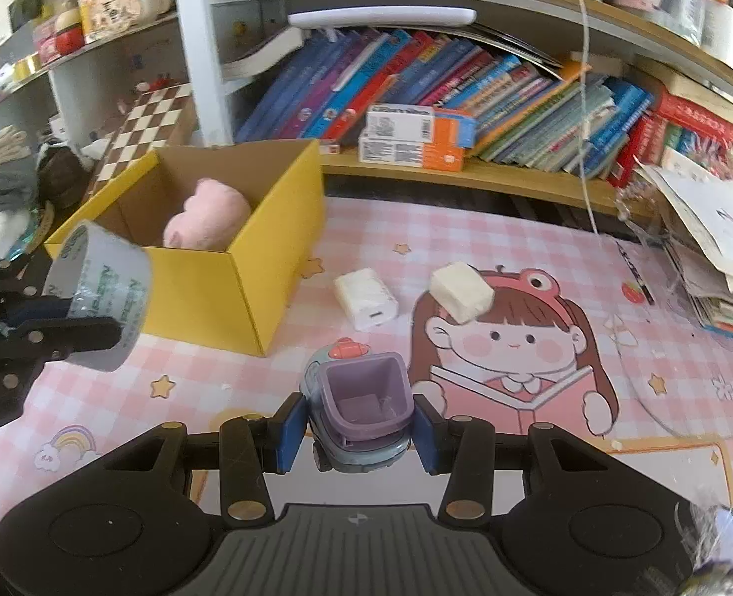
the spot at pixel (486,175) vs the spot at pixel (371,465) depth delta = 367 mm
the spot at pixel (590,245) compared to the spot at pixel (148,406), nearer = the spot at pixel (148,406)
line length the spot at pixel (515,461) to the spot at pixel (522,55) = 521 mm
